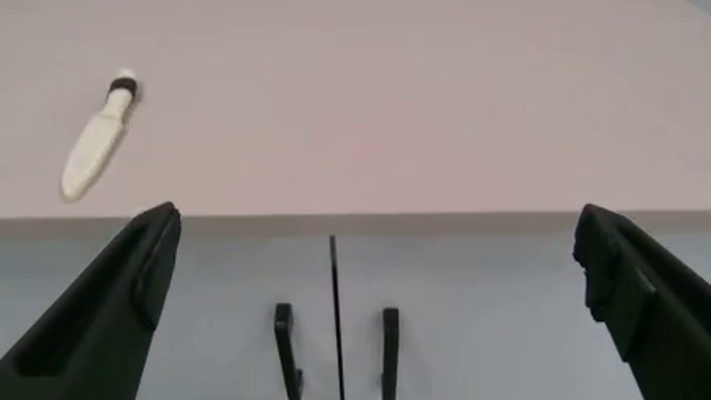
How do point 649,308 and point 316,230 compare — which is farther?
point 316,230

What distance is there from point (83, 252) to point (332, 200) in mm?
185

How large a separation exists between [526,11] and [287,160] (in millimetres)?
381

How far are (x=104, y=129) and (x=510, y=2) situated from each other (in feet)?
1.550

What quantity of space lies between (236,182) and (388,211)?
3.90 inches

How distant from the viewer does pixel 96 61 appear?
1.673ft

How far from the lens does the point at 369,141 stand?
369 mm

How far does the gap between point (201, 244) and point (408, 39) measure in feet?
1.000

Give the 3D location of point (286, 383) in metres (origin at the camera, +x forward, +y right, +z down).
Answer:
(0.410, -0.056, 0.148)

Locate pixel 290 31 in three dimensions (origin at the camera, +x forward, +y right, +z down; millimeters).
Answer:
(558, -69, -177)

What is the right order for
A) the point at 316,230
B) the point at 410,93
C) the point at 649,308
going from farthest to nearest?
the point at 410,93 → the point at 316,230 → the point at 649,308

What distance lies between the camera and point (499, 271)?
0.356 metres

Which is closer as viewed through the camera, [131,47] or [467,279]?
[467,279]

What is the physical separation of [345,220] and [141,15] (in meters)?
0.457

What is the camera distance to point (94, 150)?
0.355 meters

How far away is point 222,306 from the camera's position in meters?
0.392

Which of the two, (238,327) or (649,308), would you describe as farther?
(238,327)

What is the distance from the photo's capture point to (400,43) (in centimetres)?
51.9

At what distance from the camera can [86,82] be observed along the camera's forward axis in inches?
18.56

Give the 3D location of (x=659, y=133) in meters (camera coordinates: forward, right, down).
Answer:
(0.378, 0.216, -0.047)

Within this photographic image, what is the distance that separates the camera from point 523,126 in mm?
383

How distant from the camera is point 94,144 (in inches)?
14.28

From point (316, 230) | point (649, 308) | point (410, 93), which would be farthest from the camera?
point (410, 93)
